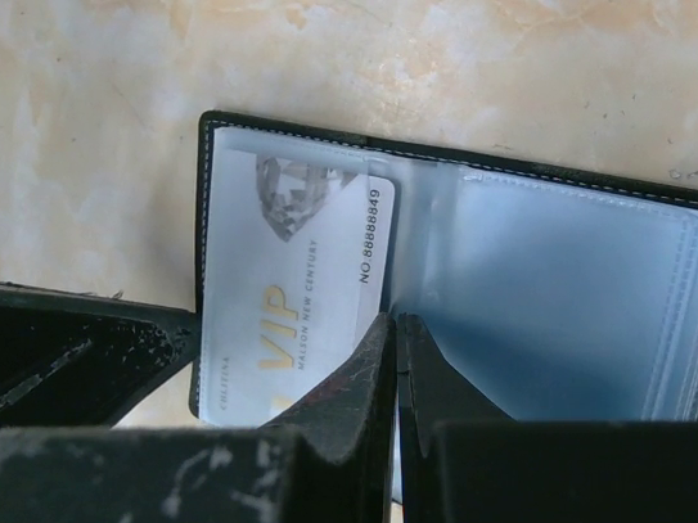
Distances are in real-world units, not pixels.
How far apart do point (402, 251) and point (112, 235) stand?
11.8cm

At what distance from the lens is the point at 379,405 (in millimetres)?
92

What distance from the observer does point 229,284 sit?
0.170m

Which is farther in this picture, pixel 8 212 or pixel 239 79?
pixel 8 212

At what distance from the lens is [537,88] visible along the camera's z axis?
12.9 centimetres

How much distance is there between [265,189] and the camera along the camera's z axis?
0.158 m

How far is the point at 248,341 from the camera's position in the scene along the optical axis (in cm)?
17.0

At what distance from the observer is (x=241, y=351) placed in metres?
0.172

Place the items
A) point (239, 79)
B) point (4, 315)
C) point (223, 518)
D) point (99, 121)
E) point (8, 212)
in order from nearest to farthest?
point (223, 518), point (4, 315), point (239, 79), point (99, 121), point (8, 212)

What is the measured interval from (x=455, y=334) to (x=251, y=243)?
6.4cm

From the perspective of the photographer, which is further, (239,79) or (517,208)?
(239,79)

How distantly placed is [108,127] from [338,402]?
0.157 m

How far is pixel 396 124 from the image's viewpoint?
0.149 meters

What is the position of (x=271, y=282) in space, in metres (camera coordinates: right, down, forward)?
(-0.021, 0.006, 0.162)

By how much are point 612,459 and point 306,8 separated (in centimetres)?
15.4

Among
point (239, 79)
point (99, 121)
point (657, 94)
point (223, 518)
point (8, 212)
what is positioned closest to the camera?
point (223, 518)

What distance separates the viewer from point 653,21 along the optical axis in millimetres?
115

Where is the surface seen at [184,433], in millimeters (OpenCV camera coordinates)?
(-10, 10, 35)

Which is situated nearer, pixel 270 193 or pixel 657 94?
pixel 657 94

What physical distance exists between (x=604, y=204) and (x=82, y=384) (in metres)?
0.144

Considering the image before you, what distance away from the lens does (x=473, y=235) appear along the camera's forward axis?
13.7 centimetres

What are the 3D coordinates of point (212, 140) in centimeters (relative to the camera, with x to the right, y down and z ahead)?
(-4.2, -3.8, 17.8)

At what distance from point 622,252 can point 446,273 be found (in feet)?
0.142
